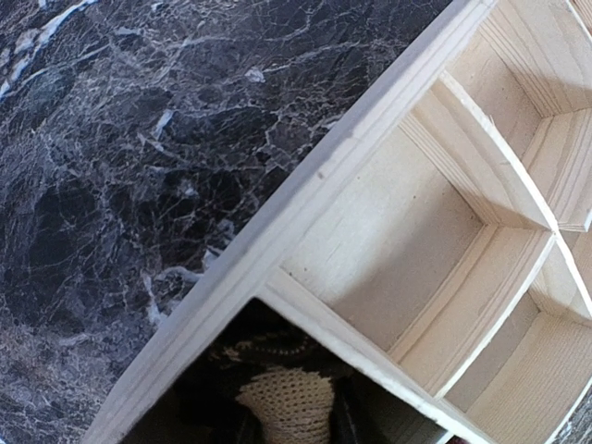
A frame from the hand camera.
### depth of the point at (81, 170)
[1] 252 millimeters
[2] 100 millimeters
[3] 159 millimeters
2

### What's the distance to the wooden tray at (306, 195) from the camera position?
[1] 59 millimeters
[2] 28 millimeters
1

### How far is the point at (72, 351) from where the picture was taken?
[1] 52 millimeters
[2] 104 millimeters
2

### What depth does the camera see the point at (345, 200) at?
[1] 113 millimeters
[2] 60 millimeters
1

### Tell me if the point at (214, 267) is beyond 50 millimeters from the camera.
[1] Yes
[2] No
1

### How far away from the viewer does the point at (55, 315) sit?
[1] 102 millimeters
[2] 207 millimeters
1

